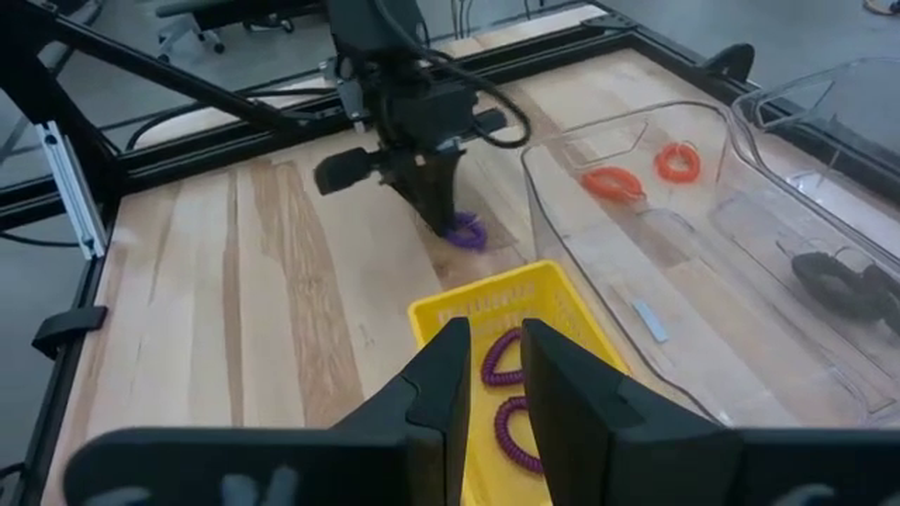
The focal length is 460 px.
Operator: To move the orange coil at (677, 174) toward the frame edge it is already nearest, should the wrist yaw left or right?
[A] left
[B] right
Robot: A
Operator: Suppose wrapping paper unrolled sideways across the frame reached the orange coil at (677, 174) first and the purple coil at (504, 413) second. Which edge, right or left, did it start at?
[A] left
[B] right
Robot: B
